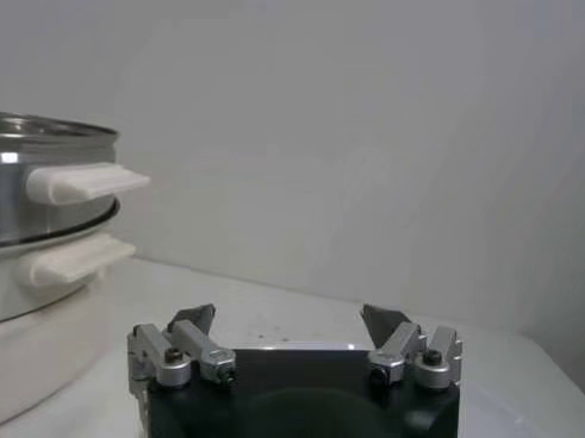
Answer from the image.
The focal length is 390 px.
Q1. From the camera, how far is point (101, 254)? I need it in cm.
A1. 29.6 centimeters.

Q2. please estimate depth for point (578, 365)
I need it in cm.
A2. 55.0 centimeters.

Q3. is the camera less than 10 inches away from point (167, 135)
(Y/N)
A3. N.

